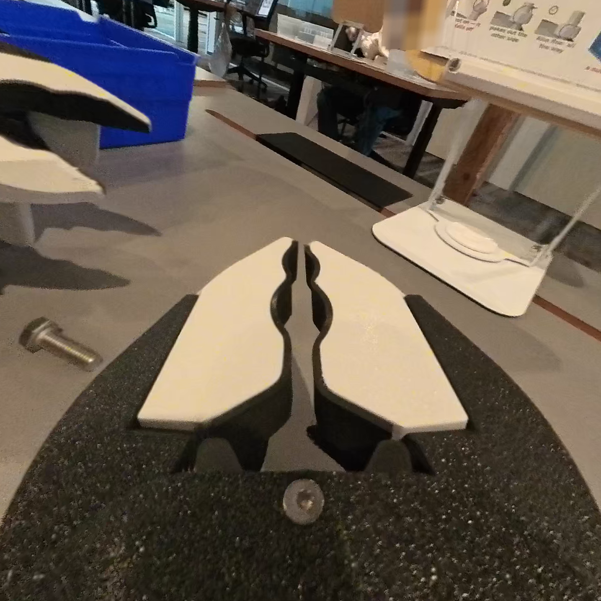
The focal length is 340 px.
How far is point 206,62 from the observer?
11.971ft

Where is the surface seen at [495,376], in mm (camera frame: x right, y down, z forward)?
(41, 16, 73)

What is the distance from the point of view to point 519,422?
2.55 inches

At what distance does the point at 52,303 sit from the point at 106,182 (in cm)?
16.4

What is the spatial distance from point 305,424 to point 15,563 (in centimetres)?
14.5

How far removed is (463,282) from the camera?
32.5 centimetres

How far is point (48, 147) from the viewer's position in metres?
0.195

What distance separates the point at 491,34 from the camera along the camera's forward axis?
11.76 inches

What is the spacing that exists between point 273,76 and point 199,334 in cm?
565.2

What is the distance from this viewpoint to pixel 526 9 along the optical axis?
281 millimetres

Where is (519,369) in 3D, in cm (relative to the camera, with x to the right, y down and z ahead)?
(16.4, 5.0, 25.7)

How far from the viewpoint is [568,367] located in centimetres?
27.3

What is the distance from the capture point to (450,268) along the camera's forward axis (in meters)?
0.340

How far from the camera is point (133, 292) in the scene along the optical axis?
22.4cm

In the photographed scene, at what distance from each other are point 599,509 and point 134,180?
425mm

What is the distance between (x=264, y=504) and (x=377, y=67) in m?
1.975

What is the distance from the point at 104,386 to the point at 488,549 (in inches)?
2.79

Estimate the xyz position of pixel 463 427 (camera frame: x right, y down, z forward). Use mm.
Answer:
(30, 23, 64)
